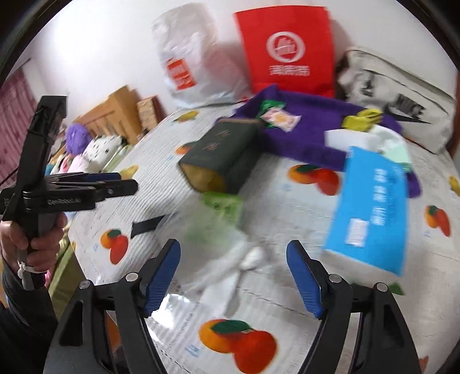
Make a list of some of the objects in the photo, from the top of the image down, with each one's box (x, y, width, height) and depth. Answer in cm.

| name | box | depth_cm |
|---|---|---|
| green packet | [256, 100, 30, 28] | 38.6 |
| small candy packet | [260, 107, 41, 25] | 33.5 |
| green packet | [202, 192, 41, 33] | 21.3 |
| clear plastic bag | [156, 196, 98, 102] | 18.6 |
| black strap | [131, 215, 35, 24] | 25.1 |

